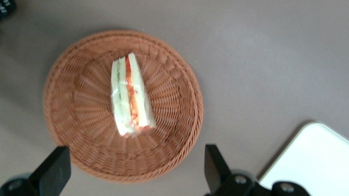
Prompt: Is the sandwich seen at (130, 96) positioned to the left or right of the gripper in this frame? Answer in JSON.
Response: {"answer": "left"}

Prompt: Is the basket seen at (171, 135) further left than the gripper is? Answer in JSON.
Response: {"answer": false}

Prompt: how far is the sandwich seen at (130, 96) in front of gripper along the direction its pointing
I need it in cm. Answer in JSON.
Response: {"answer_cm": 21.3}

